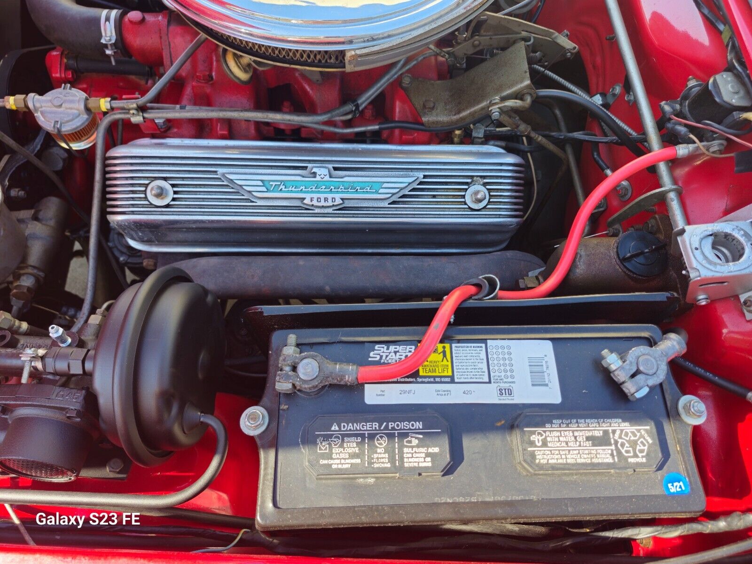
[request] What is the distance between the camera and the car battery, in cm?
[reply] 46.9
[request] What is the depth value of the aluminum component at pixel (x=310, y=196), in cm?
[reply] 58.0
[request] Give the depth of the point at (x=504, y=400) relative to the camera. Answer in cm.
[reply] 47.8
[request] closer one? the point at (x=619, y=367) / the point at (x=170, y=176)
[reply] point at (x=619, y=367)
[request] Find the depth of the point at (x=255, y=235). Answer in cm.
[reply] 60.5
[request] Please compute the straight-line distance between the aluminum component at pixel (x=310, y=196) and the car battery at pixel (x=475, y=434). Answer in cm.
[reply] 27.2
[request] Tell me the distance between the point at (x=504, y=400) and the point at (x=619, y=367). Answer in cm.
[reply] 9.7
